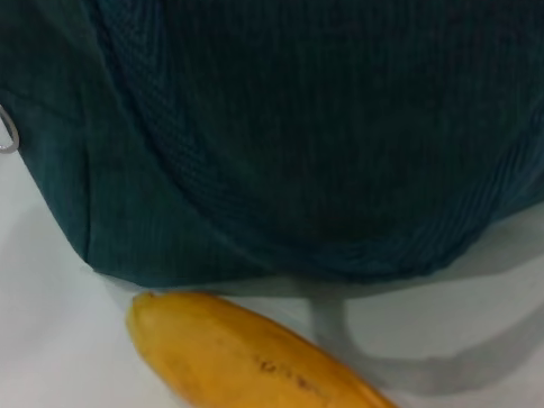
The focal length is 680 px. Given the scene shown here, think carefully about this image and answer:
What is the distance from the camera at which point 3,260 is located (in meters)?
0.326

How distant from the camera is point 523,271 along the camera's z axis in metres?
0.288

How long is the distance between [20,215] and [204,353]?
152mm

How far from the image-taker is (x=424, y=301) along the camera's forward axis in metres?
0.282

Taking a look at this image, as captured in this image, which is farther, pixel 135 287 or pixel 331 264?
pixel 135 287

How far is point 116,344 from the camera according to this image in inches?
11.18

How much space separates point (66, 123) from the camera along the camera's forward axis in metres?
0.235

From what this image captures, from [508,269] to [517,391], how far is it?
5.8 centimetres

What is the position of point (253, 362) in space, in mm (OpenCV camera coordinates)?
(-6, 55, 238)

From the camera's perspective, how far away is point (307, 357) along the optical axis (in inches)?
9.45

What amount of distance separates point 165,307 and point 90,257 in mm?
44

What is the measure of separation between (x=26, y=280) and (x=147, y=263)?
0.074 metres

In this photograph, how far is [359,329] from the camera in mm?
275

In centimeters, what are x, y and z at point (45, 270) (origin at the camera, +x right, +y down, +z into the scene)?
(-10.5, 3.1, 31.9)

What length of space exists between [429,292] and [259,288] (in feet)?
0.238

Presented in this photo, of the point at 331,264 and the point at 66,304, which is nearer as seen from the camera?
the point at 331,264

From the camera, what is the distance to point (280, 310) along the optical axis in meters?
0.285

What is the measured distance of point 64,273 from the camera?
0.316 m

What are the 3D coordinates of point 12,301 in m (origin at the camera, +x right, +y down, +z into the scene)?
(-0.115, 0.043, 0.307)
